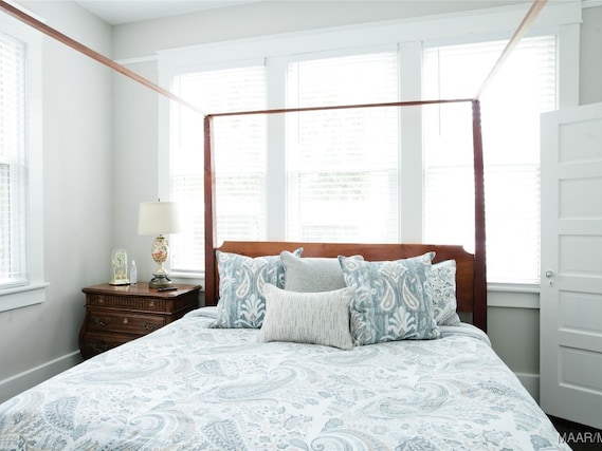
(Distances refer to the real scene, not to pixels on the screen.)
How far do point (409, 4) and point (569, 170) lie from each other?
154cm

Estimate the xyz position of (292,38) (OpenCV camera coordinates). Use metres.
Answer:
(-0.07, -1.41, 3.16)

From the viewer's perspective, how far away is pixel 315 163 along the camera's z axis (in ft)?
10.4

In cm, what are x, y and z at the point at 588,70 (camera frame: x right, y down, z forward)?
(182, -99, 273)

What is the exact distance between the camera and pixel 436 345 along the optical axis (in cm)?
209

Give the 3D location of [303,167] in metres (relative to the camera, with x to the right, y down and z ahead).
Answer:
(0.01, -0.44, 3.19)

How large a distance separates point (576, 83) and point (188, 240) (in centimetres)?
296

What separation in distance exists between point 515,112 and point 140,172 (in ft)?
9.54

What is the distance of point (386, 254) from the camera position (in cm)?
281

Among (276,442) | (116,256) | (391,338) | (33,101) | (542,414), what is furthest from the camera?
(116,256)

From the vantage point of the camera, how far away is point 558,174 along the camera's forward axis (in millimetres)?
2640

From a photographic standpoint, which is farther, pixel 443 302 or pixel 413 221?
pixel 413 221

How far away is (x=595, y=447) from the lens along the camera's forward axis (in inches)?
94.3

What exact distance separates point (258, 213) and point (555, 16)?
7.84 ft

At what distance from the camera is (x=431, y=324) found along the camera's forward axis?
2212 mm

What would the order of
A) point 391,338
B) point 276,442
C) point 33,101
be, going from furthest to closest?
point 33,101
point 391,338
point 276,442

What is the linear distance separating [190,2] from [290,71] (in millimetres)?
957

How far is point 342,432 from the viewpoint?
127 centimetres

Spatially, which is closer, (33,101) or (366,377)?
(366,377)

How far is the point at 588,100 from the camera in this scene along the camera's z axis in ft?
8.94

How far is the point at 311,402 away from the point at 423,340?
3.10 feet

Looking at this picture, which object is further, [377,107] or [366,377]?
[377,107]

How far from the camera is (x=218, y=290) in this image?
3094 mm
